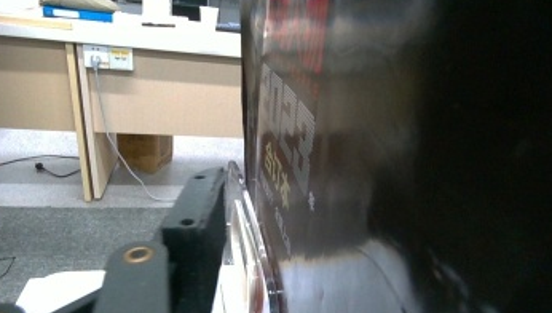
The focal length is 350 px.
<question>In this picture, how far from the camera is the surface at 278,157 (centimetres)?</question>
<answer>14.0 centimetres</answer>
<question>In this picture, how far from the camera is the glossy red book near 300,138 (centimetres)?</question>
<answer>11.7 centimetres</answer>
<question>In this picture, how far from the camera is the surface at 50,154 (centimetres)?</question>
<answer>181.9 centimetres</answer>
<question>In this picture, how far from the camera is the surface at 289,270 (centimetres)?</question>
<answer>13.0 centimetres</answer>
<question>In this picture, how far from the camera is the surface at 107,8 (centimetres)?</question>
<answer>132.4 centimetres</answer>
